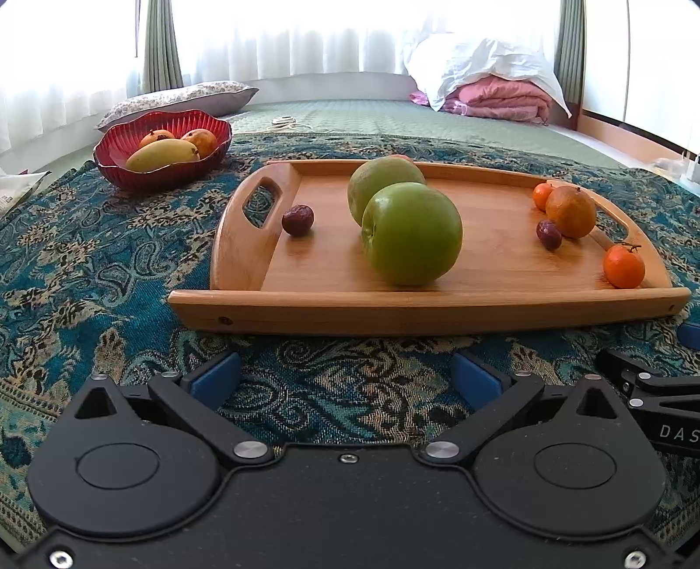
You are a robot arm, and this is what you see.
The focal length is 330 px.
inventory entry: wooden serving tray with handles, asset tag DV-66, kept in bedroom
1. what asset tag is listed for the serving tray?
DV-66
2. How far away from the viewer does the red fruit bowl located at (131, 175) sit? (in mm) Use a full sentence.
The camera is separated from the red fruit bowl located at (131, 175) by 335 mm.
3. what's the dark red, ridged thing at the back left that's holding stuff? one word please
bowl
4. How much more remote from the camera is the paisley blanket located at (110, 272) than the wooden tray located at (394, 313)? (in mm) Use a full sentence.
With the wooden tray located at (394, 313) set to zero depth, the paisley blanket located at (110, 272) sits at 66 mm.
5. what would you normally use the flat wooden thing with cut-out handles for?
carrying or serving food
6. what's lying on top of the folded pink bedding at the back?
a white pillow
